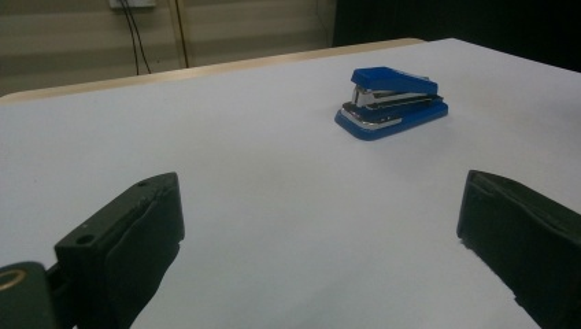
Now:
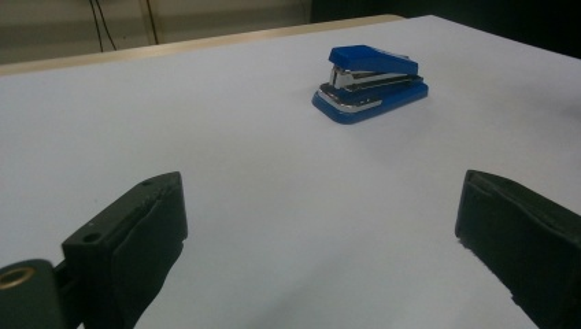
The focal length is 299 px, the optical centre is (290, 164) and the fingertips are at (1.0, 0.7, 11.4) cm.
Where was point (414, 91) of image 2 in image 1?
[434, 110]
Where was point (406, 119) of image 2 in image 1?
[426, 137]
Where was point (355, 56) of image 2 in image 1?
[377, 77]
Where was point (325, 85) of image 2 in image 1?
[347, 104]
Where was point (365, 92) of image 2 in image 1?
[385, 110]
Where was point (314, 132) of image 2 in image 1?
[336, 147]
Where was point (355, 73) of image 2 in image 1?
[376, 92]
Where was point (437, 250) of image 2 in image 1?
[451, 259]
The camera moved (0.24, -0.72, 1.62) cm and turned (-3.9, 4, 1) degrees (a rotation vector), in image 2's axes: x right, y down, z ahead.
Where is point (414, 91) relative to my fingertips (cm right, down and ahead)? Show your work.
In image 1: (434, 110)
Lens distortion: small
With the camera's turn undone = (434, 110) rotated by (3.9, -4, -1) degrees = (410, 88)
Disparity in x = 410 - 414 = -4 px, too small to triangulate
Estimated depth ≈ 32.4 cm
Right of the camera = (x - centre x) · depth / focal length = (414 - 290) · 32.4 / 299 = 13.4 cm
Down from the camera = (y - centre y) · depth / focal length = (91 - 164) · 32.4 / 299 = -7.9 cm
Offset = (right, down, depth) - fingertips = (13.4, -7.9, 32.4) - (1.0, 0.7, 11.4) = (12.4, -8.6, 21.0) cm
Between the fingers? no
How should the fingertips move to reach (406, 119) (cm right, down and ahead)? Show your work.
In image 1: (426, 137)
Lens distortion: small
With the camera's turn undone = (426, 137) rotated by (3.9, -4, -1) degrees = (402, 115)
Disparity in x = 402 - 406 = -4 px, too small to triangulate
Estimated depth ≈ 29.6 cm
Right of the camera = (x - centre x) · depth / focal length = (406 - 290) · 29.6 / 299 = 11.5 cm
Down from the camera = (y - centre y) · depth / focal length = (119 - 164) · 29.6 / 299 = -4.5 cm
Offset = (right, down, depth) - fingertips = (11.5, -4.5, 29.6) - (1.0, 0.7, 11.4) = (10.5, -5.2, 18.2) cm
Between the fingers? no
